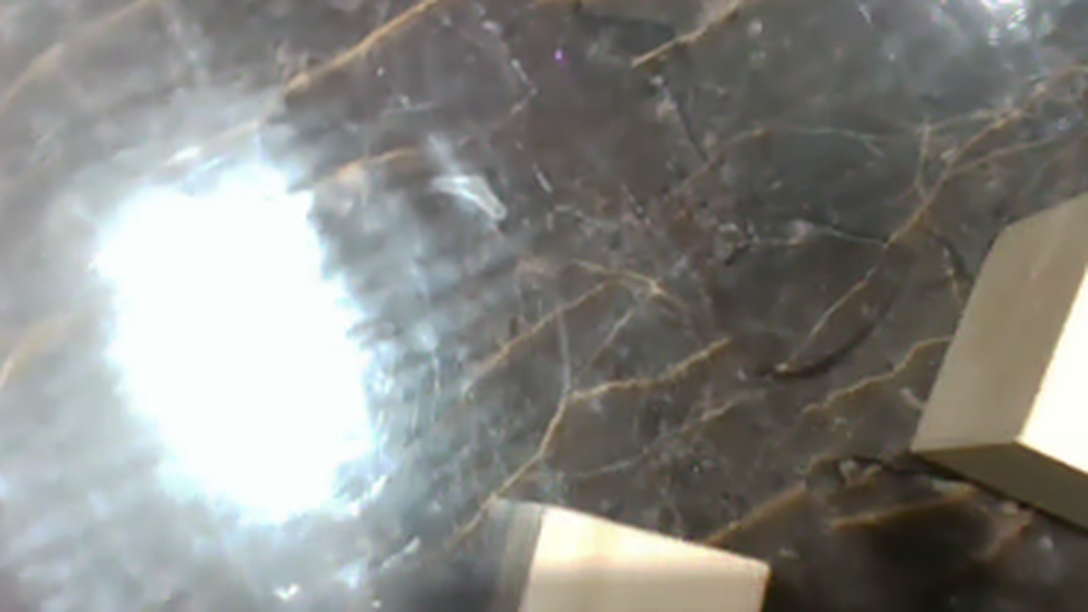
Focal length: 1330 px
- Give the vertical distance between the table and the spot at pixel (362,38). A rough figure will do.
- Its height is 0 centimetres.
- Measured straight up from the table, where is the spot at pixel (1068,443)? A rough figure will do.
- It's 6 centimetres up.
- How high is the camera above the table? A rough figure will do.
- It's 32 centimetres up.
